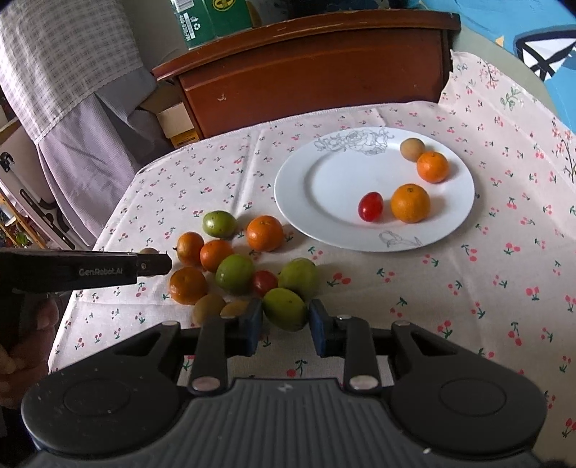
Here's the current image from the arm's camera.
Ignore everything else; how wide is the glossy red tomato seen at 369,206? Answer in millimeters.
21 millimeters.
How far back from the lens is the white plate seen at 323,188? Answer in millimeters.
268 millimeters.
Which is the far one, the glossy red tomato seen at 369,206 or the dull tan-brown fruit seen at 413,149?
The dull tan-brown fruit.
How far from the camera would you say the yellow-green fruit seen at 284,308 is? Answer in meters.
0.137 meters.
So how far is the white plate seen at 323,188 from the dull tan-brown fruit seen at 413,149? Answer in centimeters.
10.8 centimeters.
